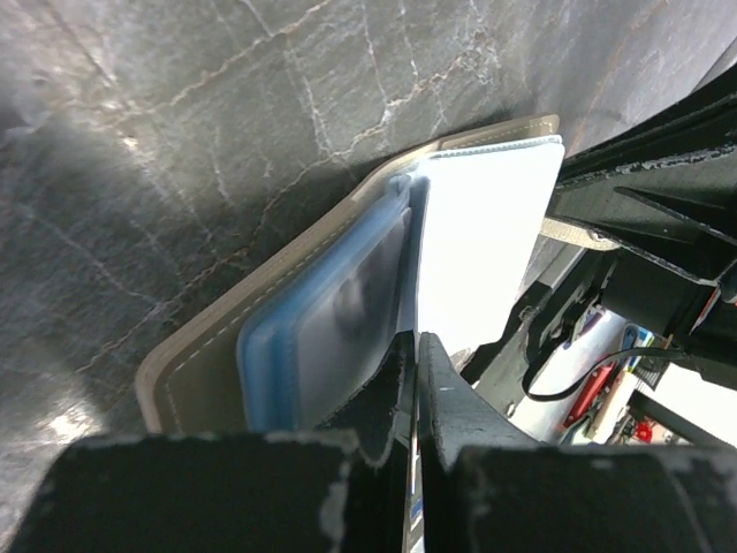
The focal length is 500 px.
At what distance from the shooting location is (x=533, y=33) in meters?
0.153

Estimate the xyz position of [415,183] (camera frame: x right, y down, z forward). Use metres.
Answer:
(0.013, -0.026, 0.141)

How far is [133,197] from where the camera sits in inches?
3.46

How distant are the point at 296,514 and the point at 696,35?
366 millimetres

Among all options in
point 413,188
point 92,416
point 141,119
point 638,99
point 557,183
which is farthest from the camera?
point 638,99

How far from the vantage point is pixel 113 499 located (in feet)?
0.106

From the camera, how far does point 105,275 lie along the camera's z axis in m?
0.091

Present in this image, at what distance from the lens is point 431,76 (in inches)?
5.00

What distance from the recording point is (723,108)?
0.495 feet

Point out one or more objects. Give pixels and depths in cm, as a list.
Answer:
- open wallet (192, 357): 11.4 cm
- pale blue pocket (331, 311): 11.1 cm

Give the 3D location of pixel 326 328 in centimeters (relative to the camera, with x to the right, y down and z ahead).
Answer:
(-0.9, 1.1, 11.1)

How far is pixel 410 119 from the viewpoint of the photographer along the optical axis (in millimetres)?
130

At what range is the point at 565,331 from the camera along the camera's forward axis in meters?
0.341

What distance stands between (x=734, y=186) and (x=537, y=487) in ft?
0.591

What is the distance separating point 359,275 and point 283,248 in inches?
0.75

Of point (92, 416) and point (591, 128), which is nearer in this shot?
point (92, 416)

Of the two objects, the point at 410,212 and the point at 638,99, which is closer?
the point at 410,212

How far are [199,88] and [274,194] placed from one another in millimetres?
28
